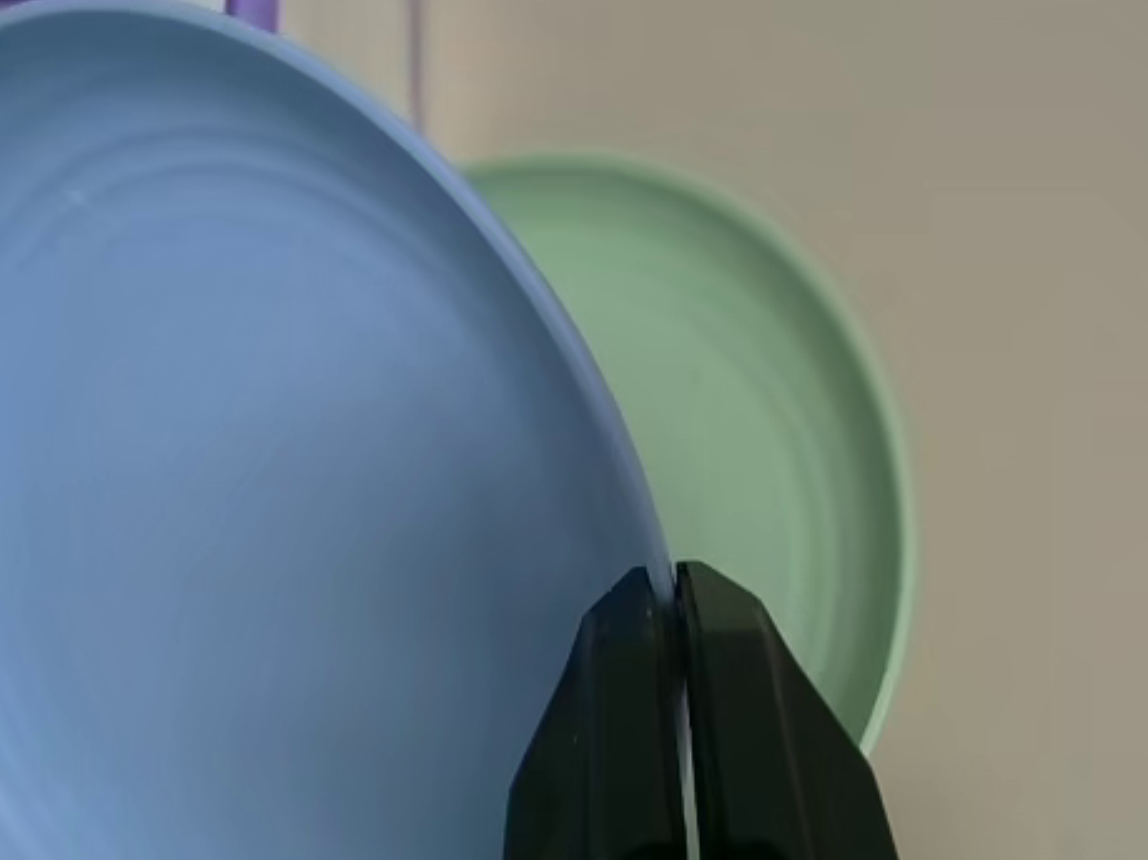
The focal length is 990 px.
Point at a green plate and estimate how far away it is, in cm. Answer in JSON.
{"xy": [775, 430], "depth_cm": 21.0}
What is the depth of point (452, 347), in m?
0.146
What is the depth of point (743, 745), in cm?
9.4
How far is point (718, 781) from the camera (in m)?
0.091
